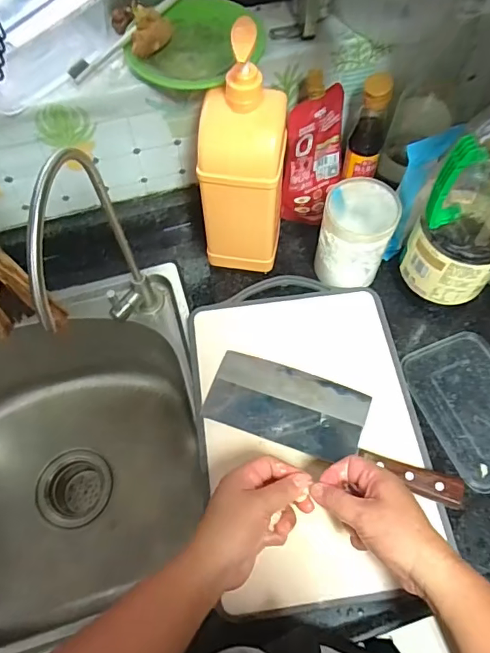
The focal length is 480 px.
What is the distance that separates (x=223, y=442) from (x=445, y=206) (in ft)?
1.135

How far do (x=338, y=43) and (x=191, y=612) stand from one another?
0.569m

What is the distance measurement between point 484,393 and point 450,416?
51mm

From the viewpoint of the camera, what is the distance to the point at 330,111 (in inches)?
21.93

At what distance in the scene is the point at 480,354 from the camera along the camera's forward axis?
0.576 metres

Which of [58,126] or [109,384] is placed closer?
[58,126]

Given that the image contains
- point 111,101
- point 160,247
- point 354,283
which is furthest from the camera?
point 160,247

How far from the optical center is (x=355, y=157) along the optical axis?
24.34 inches

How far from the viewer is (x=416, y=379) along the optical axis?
562 mm

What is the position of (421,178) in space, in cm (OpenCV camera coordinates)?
(20.3, -17.0, 54.9)

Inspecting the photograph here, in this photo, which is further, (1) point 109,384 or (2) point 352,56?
(1) point 109,384

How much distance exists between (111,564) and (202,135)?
1.914ft

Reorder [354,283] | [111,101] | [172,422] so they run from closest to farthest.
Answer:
[111,101], [354,283], [172,422]

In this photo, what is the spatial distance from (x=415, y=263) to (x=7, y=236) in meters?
0.497

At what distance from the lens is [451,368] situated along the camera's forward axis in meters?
0.569

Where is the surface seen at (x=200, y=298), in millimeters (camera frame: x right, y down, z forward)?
(-59, -36, 629)

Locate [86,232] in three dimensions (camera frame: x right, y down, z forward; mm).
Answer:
(-208, -124, 632)

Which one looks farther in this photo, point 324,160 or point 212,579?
point 324,160

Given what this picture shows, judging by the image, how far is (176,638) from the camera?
332 millimetres

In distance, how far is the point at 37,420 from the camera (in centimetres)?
71.8

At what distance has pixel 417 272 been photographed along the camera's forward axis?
56.9 centimetres

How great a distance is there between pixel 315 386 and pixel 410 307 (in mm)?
177

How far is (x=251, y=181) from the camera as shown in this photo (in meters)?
0.490
